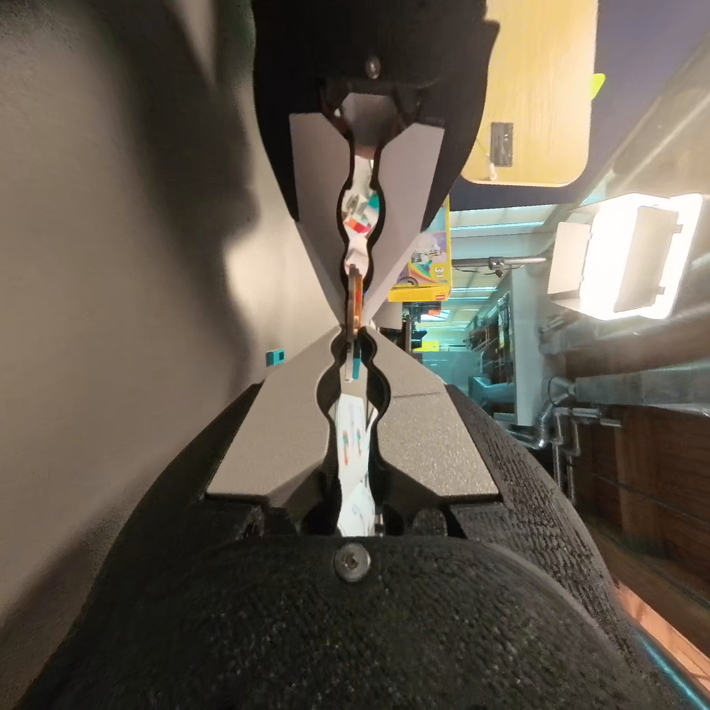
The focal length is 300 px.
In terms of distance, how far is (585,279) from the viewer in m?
0.752

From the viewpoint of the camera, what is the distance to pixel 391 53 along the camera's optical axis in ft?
0.353

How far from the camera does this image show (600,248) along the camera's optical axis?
70.3 cm

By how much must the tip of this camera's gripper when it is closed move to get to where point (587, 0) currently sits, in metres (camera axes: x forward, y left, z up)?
(0.334, -0.380, 0.565)

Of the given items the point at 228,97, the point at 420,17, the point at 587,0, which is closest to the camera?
the point at 420,17

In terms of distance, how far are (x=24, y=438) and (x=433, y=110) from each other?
0.164 meters

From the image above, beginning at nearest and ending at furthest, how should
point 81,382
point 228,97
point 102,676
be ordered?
1. point 102,676
2. point 81,382
3. point 228,97

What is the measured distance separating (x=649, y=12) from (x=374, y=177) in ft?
6.137

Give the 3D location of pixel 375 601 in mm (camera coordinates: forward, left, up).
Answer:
(46, -3, -38)

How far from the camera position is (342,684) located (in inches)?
1.51

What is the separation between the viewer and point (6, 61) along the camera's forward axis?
61mm

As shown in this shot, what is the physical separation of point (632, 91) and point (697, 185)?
204.2cm

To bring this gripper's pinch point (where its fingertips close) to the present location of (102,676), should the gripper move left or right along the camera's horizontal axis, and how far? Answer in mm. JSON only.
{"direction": "left", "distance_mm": 33}

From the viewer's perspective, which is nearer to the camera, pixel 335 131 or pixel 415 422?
pixel 415 422

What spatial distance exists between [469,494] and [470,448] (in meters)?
0.013

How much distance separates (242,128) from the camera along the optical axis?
0.146 m

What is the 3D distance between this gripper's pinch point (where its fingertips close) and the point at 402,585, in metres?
0.117

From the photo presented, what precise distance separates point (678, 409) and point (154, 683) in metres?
3.543

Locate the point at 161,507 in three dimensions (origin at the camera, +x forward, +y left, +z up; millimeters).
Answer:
(62, 40, -32)

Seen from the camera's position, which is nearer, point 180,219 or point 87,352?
point 87,352

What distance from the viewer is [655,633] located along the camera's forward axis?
3106mm

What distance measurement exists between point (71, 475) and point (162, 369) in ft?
0.122

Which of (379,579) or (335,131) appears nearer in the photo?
(379,579)

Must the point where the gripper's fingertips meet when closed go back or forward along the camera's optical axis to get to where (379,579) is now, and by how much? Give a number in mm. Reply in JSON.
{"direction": "back", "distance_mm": 105}

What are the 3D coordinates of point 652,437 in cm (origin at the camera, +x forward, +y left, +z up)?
(339.6, -339.6, -93.8)

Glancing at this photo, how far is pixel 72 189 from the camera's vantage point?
0.241 ft

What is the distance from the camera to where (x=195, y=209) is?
11.5cm
